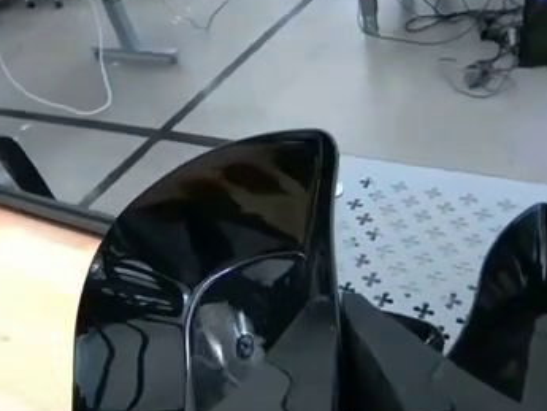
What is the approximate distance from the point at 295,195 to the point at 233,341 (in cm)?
4.1

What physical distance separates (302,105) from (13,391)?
2.06 meters

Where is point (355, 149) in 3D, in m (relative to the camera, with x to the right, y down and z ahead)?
(0.317, -0.211, 1.972)

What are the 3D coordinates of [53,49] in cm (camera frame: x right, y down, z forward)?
(-156.6, -110.3, 370.6)

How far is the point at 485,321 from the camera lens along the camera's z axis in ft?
0.49

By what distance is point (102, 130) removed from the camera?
102.78 inches

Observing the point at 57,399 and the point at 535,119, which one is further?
the point at 535,119

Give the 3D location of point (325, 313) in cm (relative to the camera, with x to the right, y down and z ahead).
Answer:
(1.0, 2.0, 9.3)

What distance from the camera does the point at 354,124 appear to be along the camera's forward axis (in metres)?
2.12

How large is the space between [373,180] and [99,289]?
144mm

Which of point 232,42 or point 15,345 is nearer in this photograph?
point 15,345

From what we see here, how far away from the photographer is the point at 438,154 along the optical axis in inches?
72.05

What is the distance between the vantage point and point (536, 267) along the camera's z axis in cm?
16.0

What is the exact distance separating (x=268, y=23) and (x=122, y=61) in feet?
3.08

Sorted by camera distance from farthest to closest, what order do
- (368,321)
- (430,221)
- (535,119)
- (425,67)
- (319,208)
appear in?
(425,67) > (535,119) > (430,221) > (319,208) > (368,321)

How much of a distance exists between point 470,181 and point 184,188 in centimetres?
14.3

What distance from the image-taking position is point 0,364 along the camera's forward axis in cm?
41.9

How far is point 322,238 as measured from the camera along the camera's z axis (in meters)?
0.12

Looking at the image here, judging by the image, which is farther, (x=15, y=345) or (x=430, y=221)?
(x=15, y=345)

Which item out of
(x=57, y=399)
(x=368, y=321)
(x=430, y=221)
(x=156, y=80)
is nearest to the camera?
(x=368, y=321)

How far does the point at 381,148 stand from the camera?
1.94 m

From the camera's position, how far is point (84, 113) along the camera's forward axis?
2817 mm

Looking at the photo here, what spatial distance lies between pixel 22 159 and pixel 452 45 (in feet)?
7.21
